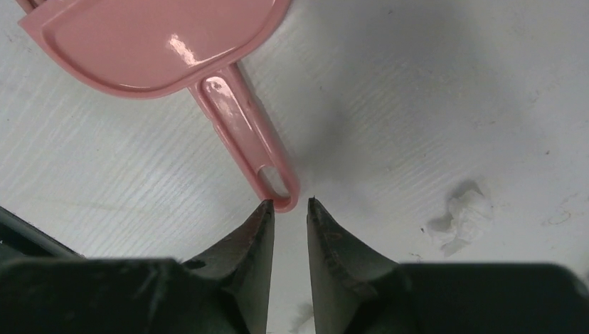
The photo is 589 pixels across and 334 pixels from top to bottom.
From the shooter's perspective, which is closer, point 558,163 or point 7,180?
point 558,163

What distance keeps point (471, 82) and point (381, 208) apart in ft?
0.248

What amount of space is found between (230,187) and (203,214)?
2.7 cm

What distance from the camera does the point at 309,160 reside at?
15.8cm

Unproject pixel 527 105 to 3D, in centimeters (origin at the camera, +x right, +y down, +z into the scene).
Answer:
(10.5, -2.8, 13.8)

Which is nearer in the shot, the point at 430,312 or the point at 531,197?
the point at 430,312

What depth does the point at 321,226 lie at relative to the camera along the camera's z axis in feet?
0.354

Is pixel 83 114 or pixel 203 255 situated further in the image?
pixel 83 114

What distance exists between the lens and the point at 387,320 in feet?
0.124

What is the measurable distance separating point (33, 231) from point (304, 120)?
19.5cm

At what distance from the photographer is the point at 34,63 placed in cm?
14.4

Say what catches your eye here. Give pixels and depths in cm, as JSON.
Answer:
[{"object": "pink hand brush", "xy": [204, 45], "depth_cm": 13.2}, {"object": "white scrap", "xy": [460, 216], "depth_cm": 16.6}]

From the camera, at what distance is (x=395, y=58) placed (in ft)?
0.434

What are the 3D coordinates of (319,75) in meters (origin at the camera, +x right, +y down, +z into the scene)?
(0.011, -0.041, 0.138)

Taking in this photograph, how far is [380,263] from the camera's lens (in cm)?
7.7

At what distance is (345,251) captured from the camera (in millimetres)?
87

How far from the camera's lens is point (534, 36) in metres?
0.124

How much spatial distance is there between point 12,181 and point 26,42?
0.287 feet
